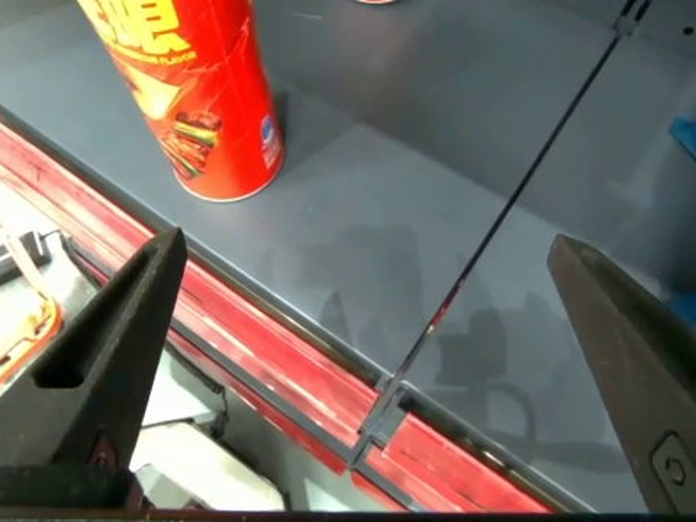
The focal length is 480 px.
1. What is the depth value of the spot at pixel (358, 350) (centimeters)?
24.7 cm
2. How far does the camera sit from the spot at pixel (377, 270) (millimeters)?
266 mm
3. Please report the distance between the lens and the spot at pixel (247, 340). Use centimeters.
28.4 cm
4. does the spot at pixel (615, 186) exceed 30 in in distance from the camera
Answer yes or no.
no
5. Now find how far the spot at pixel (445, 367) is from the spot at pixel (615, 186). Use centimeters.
15.6 cm
